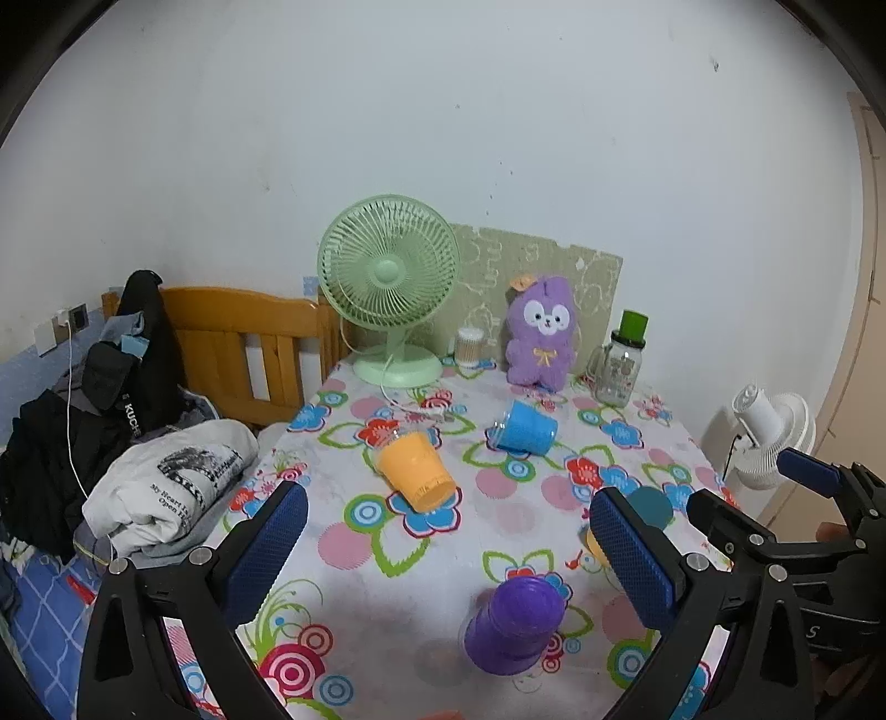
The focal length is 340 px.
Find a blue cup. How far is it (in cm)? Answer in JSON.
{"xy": [524, 428], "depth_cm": 44.2}
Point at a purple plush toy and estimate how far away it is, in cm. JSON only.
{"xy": [540, 353], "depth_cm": 62.4}
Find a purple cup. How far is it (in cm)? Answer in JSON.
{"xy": [509, 633], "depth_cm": 17.4}
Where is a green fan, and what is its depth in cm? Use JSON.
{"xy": [389, 256], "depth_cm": 45.7}
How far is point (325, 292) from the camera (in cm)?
49.9
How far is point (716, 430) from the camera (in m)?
0.785
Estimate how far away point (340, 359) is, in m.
0.728
